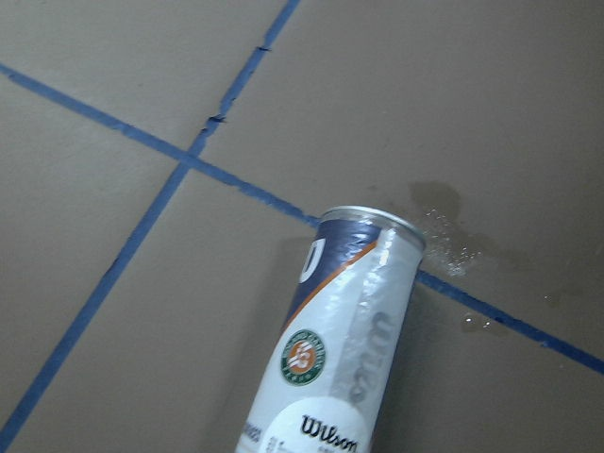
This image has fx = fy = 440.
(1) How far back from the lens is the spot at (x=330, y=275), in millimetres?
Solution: 257 millimetres
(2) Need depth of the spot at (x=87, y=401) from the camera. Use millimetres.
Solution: 285 millimetres
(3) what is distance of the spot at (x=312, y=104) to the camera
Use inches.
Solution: 15.0 inches
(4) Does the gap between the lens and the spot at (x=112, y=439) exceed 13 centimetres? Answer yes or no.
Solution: Yes
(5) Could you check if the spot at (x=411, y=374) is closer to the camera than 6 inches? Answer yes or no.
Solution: No
